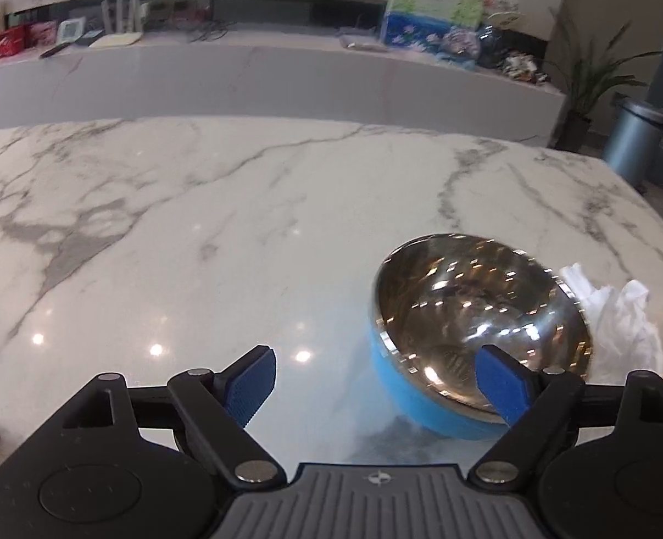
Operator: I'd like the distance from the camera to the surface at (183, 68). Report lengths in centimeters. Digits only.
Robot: 124.9
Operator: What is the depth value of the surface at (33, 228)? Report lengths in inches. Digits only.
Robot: 12.4
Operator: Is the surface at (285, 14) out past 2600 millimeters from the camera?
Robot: no
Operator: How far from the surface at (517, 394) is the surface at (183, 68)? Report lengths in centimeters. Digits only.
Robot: 147.7
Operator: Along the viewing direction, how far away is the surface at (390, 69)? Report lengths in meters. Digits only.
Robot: 1.332
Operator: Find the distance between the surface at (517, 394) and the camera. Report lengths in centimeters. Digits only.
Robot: 10.3
